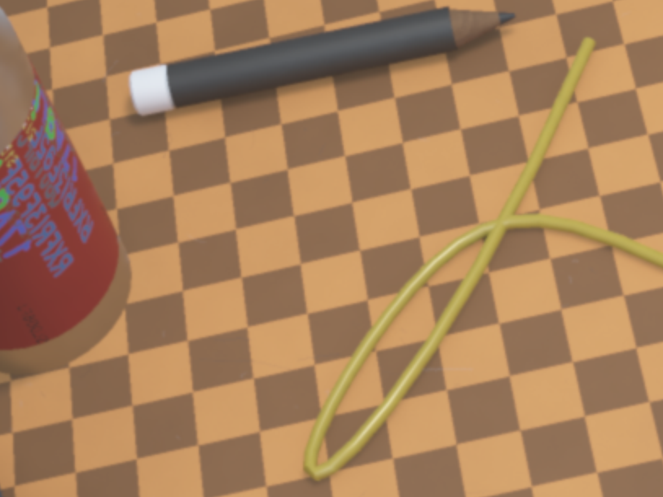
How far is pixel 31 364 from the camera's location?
74.1cm

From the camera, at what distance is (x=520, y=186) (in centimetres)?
74.1

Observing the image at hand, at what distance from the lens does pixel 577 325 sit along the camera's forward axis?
711 millimetres

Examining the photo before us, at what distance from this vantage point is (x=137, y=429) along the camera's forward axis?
2.377 ft

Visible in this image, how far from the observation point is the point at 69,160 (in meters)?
0.704

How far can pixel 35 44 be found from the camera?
2.720 ft

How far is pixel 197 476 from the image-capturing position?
0.710m
